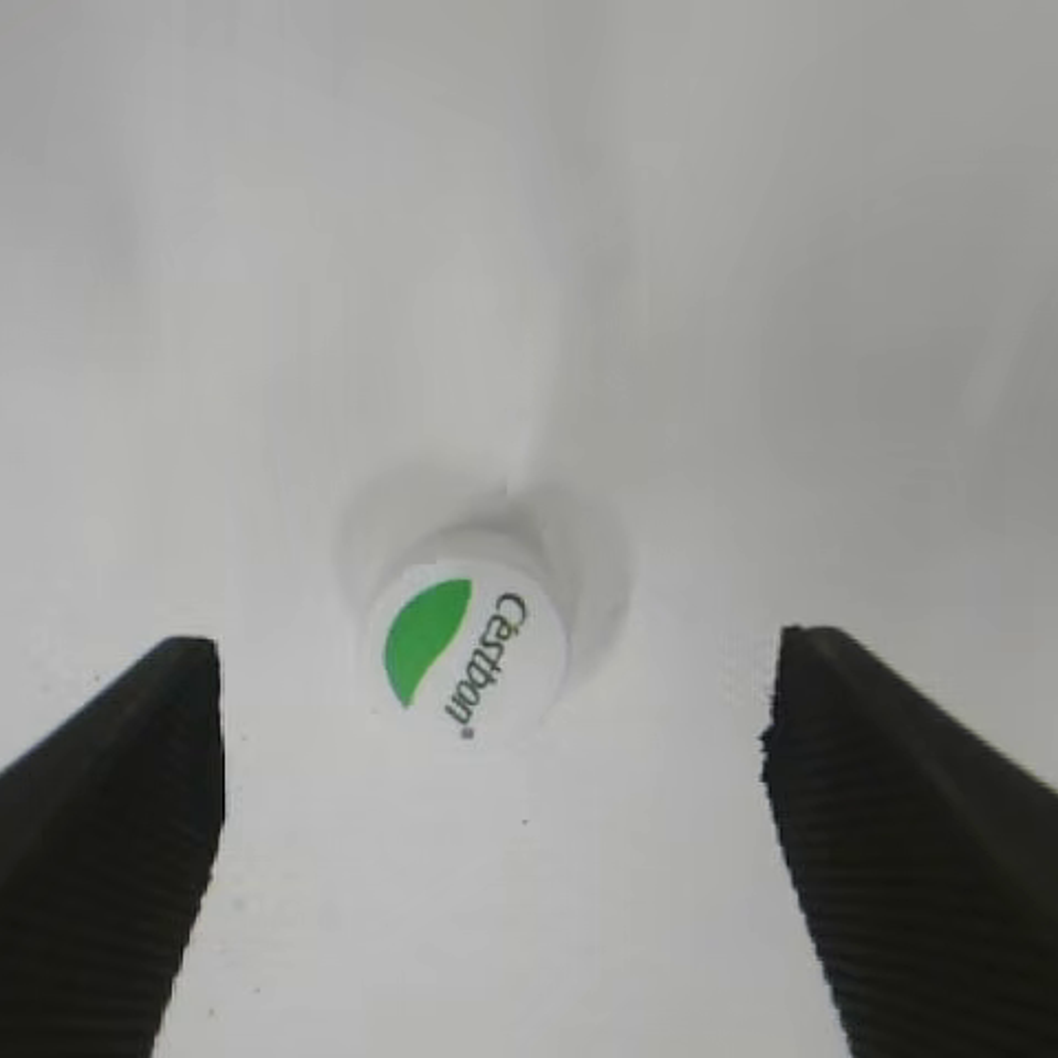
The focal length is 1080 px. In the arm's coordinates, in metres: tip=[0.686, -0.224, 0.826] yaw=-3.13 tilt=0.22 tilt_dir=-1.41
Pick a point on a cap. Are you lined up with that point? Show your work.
Cap: at (466, 644)
Going straight down, the gripper lands at: (504, 626)
Offset right in the image ≈ -0.006 m
Offset up in the image ≈ -0.002 m
Image right, in the arm's axes = (cos(yaw), sin(yaw)) = (cos(-3.13), sin(-3.13)) = (-1.000, -0.012)
Image up, in the arm's axes = (-sin(yaw), cos(yaw)) = (0.012, -1.000)
Move = offset right * image right + offset up * image up = -0.006 * (-1.000, -0.012) + (-0.002) * (0.012, -1.000) = (0.006, 0.002) m
New position = tip + move = (0.686, -0.224) + (0.006, 0.002) = (0.692, -0.222) m
Length of the move = sqrt(0.006^2 + 0.002^2) = 0.006 m
Lined up (within 0.02 m)? 0.006 < 0.02, so yes
